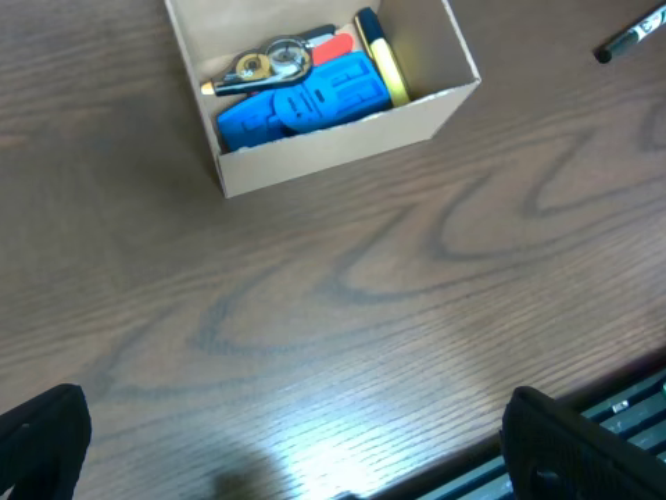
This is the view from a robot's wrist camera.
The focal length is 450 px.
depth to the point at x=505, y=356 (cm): 39.0
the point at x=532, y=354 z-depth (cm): 39.4
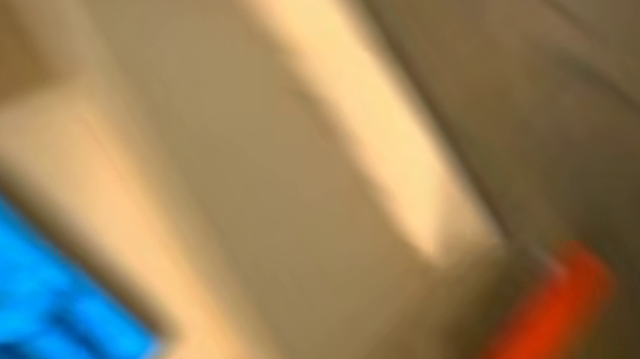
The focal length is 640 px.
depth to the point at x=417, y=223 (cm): 33.9
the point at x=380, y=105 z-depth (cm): 32.9
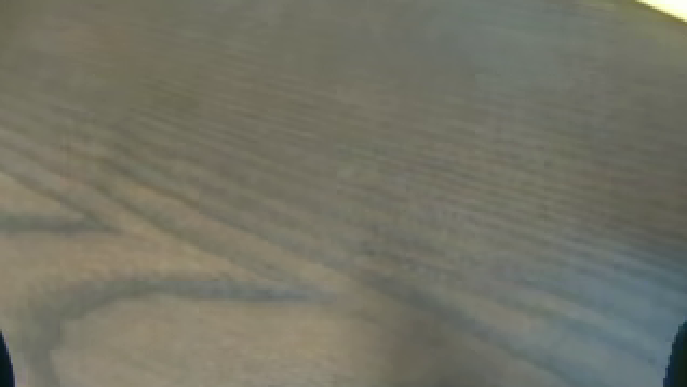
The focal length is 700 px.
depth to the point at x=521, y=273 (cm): 23.2
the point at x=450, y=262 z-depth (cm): 23.8
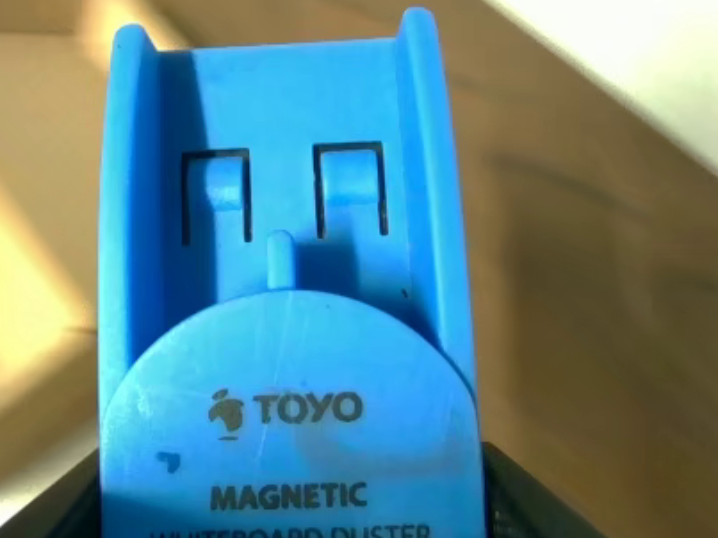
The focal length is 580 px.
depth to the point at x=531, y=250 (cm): 37.2
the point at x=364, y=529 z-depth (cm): 7.0
